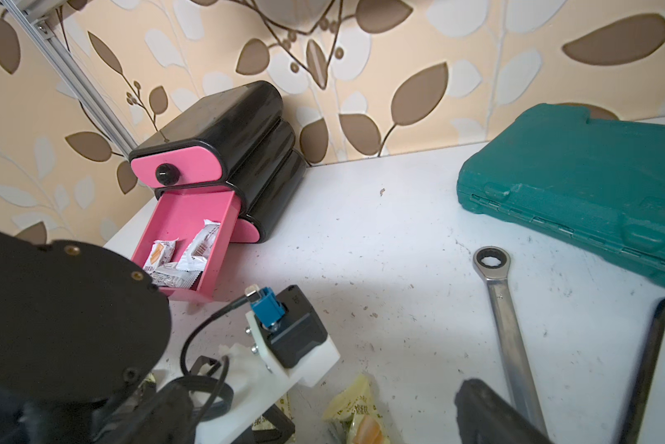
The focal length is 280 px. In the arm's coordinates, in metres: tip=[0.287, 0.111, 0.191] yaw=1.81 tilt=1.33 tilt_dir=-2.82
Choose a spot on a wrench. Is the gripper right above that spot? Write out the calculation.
Wrench: at (524, 399)
Spot straight below the gripper: below the image
Error right in the image ≈ 0.114 m
Error up in the image ≈ 0.055 m
Image right, in the arm's axes = (cos(yaw), sin(yaw)) = (cos(1.81), sin(1.81)) = (-0.237, 0.972)
Image up, in the arm's axes = (-sin(yaw), cos(yaw)) = (-0.972, -0.237)
Move = error right · image right + error up · image up = 0.114 · (-0.237, 0.972) + 0.055 · (-0.972, -0.237) = (-0.080, 0.098) m
New position = tip + move = (0.287, 0.111) + (-0.080, 0.098) = (0.207, 0.209) m
Length of the move = √((-0.080)² + 0.098²) = 0.127 m
Lined up (within 0.02 m)? 0.127 ≥ 0.02, so no
